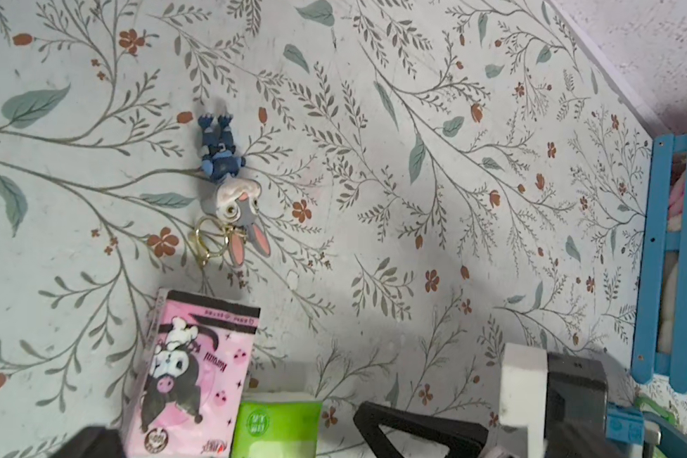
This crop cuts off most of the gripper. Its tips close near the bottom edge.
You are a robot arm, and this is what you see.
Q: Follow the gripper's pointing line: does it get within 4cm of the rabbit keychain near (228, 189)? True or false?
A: False.
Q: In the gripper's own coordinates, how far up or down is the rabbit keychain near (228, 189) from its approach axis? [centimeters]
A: 3.2 down
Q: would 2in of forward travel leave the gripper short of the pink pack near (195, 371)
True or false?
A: True.
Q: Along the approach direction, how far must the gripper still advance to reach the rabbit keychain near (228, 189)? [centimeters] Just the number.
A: 16.9
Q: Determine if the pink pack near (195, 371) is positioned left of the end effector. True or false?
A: True.
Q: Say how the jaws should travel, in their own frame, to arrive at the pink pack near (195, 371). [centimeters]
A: 7.7 left, 10.0 down, 11.1 forward
